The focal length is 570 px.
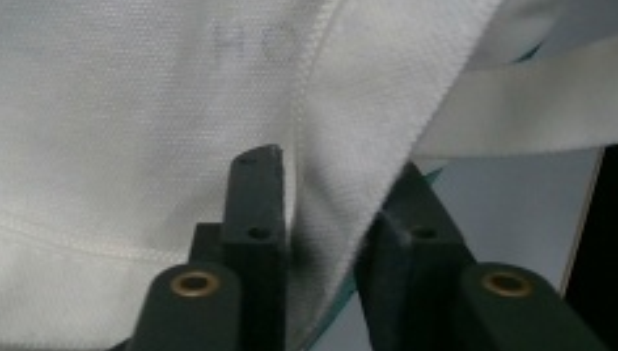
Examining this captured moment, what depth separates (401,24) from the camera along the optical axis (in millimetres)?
85

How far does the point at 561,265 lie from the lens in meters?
0.17

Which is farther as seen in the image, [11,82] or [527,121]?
[527,121]

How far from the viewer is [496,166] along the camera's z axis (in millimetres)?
194

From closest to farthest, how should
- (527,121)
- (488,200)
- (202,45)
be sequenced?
(202,45)
(527,121)
(488,200)

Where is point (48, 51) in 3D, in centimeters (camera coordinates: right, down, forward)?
(-5.4, -2.6, 11.3)

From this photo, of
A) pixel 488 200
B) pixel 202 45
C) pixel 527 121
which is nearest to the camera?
pixel 202 45

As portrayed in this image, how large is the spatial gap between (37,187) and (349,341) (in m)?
0.09

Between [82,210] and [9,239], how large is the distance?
21 millimetres

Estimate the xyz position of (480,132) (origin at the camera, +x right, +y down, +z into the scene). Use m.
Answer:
(0.048, -0.012, 0.166)

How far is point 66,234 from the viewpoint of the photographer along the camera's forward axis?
0.462 ft

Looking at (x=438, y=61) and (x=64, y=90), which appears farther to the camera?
(x=64, y=90)

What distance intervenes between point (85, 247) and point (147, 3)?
0.07 metres

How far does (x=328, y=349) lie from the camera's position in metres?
0.16

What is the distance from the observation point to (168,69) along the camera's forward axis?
0.11 m

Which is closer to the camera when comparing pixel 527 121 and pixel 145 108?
pixel 145 108

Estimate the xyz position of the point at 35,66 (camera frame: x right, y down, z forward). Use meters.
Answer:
(-0.059, -0.023, 0.116)

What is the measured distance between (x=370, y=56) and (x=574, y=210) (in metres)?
0.12

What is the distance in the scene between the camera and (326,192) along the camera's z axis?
0.310ft

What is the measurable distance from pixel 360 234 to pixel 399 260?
0.01m

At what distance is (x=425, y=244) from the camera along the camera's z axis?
75 millimetres

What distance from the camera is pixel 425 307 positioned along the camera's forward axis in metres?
0.08
